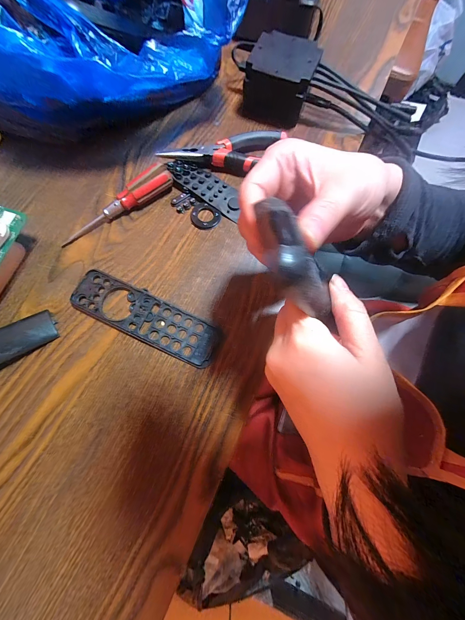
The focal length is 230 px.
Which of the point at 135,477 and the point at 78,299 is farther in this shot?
the point at 78,299

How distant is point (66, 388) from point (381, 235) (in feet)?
0.977

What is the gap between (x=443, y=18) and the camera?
899 millimetres

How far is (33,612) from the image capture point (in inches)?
6.53

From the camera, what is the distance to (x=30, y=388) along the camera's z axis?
21.3cm

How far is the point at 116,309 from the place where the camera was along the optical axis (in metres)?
0.235

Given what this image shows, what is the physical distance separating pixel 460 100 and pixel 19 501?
1979mm

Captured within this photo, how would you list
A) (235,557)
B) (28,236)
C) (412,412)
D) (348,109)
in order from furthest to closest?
1. (235,557)
2. (348,109)
3. (28,236)
4. (412,412)

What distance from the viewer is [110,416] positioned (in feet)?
0.683

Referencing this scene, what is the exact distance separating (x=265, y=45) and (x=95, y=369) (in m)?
0.403

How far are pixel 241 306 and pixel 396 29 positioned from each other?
0.486 meters

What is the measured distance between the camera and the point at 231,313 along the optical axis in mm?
238

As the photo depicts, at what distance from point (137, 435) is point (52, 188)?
0.292 metres

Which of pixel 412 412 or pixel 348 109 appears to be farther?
pixel 348 109

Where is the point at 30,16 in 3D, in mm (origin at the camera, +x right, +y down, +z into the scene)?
(-182, -264, 209)

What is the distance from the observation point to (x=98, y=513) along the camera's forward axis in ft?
0.607

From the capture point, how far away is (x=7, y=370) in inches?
8.48

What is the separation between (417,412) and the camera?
173 millimetres

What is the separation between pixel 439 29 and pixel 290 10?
1197 millimetres

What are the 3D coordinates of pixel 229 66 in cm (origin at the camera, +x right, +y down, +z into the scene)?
(-0.4, -33.8, 32.2)

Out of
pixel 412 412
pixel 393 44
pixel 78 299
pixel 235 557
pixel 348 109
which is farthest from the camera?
pixel 235 557

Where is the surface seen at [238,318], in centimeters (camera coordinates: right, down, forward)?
(0.6, 0.8, 23.7)

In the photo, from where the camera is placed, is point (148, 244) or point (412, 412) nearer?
point (412, 412)
